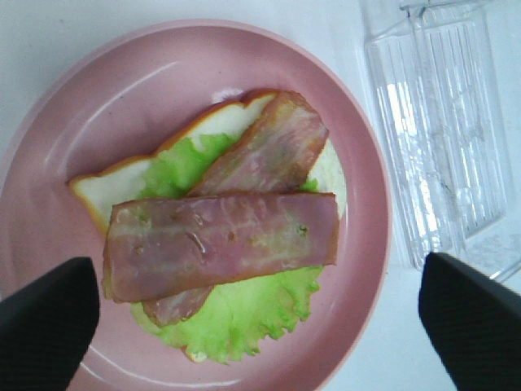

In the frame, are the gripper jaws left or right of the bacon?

right

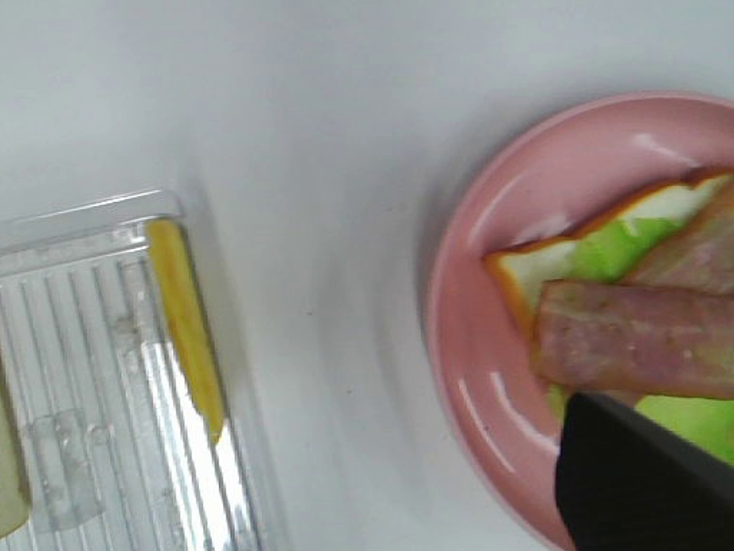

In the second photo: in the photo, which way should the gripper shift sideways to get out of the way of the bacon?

left

